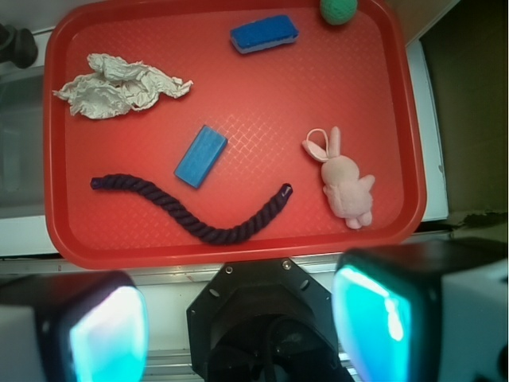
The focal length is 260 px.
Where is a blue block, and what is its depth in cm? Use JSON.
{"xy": [200, 156], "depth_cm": 27.4}
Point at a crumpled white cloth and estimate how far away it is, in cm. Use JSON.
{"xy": [120, 84], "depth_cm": 28.0}
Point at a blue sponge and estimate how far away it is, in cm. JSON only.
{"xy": [264, 33], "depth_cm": 27.8}
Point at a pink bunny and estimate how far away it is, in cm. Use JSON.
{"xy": [343, 183], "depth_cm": 26.1}
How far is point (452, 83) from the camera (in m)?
0.28
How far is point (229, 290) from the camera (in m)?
0.26
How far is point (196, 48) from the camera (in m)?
0.29
